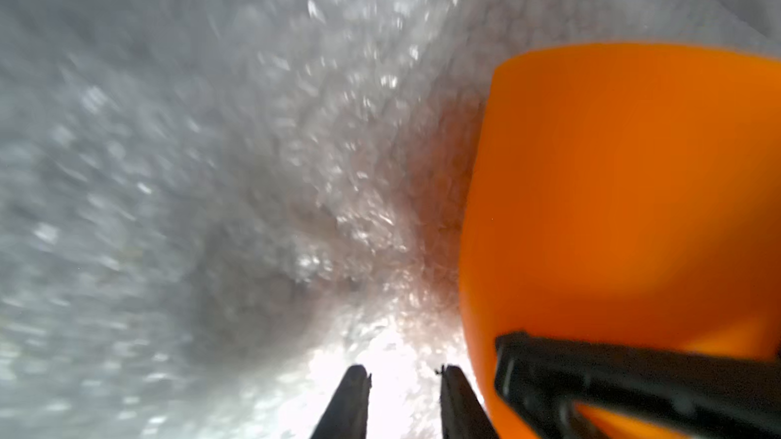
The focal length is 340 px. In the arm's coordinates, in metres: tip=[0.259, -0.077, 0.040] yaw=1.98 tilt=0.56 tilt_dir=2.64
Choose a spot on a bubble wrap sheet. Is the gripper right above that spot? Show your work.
Bubble wrap sheet: pixel (212, 88)
Spot straight below the gripper: (371, 337)
Offset right in the picture ~ -0.045 m
Offset up in the picture ~ 0.080 m
Picture right, in the arm's axes = (cos(yaw), sin(yaw)) = (cos(1.98), sin(1.98)) = (-0.398, 0.917)
Picture up, in the arm's axes = (-sin(yaw), cos(yaw)) = (-0.917, -0.398)
Move = offset right * picture right + offset up * picture up = -0.045 * (-0.398, 0.917) + 0.080 * (-0.917, -0.398) = (-0.055, -0.073) m
New position = tip + move = (0.259, -0.077) + (-0.055, -0.073) = (0.204, -0.150) m
Length of the move = sqrt((-0.055)**2 + (-0.073)**2) = 0.091 m
Lined up (within 0.02 m)? 0.091 >= 0.02, so no
